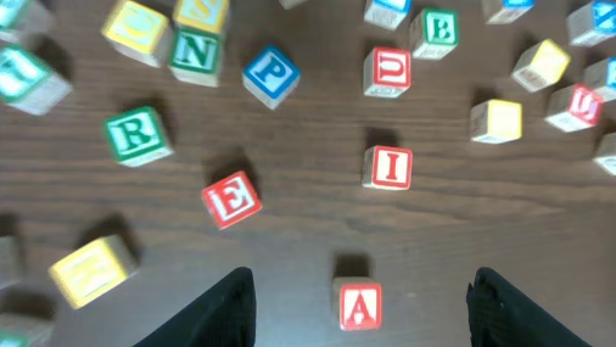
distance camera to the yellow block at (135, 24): 260 millimetres
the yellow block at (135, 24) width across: 33 millimetres
